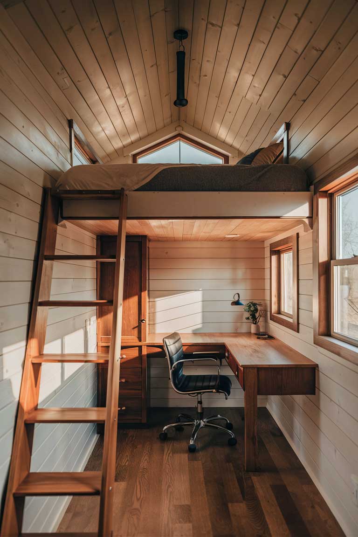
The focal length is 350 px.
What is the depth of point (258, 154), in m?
2.90
